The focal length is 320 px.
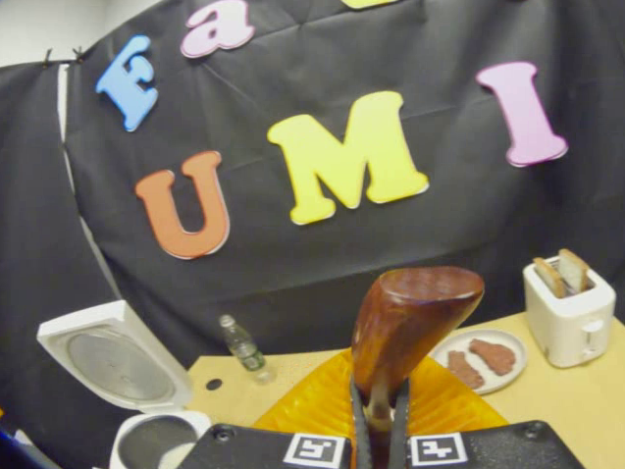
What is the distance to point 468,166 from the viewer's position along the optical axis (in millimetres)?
680

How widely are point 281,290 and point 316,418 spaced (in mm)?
787

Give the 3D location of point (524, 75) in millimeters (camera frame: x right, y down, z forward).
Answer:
(531, -482, 586)

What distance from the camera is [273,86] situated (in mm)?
754

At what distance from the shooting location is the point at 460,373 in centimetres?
51.5

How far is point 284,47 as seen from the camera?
0.723m

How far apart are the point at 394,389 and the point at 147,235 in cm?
95.9

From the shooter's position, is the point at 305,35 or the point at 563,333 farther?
the point at 305,35

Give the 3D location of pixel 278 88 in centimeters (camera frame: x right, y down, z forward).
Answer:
(-10.7, -43.1, 75.2)

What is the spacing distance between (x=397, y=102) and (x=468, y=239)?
0.432m

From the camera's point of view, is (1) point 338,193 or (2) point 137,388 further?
(1) point 338,193

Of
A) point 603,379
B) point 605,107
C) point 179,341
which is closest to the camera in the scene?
point 603,379

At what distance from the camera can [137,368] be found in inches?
15.95

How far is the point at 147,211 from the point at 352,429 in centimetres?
96.1

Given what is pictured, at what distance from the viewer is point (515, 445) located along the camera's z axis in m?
0.051

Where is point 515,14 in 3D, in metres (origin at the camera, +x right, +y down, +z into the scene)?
(0.537, -0.731, 0.544)

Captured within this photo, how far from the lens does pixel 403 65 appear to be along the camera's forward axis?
0.672 m

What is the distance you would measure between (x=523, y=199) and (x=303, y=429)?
2.631 feet

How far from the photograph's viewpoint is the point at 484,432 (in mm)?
60

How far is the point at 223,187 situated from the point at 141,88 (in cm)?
49.4

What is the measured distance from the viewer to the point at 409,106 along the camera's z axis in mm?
693

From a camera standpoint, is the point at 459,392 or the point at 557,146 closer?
the point at 459,392

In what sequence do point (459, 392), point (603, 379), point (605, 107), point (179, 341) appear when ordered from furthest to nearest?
point (179, 341), point (605, 107), point (603, 379), point (459, 392)
